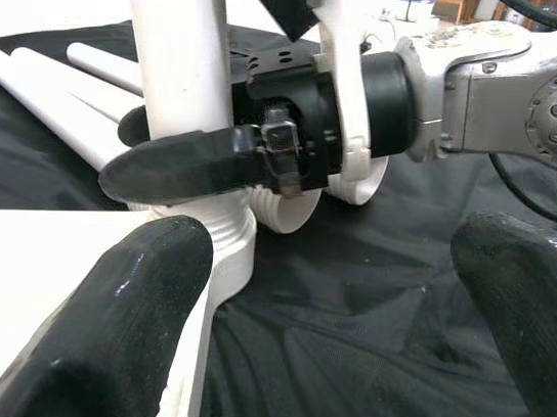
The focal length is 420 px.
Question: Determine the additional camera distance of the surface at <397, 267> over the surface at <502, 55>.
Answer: Depth difference is 60 mm.

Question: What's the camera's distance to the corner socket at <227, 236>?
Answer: It's 191 mm away.

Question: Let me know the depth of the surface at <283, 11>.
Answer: That's 144 mm.

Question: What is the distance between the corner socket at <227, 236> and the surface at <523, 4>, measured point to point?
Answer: Around 159 mm, point to point.

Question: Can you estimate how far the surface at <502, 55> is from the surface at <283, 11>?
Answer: Around 92 mm, point to point.

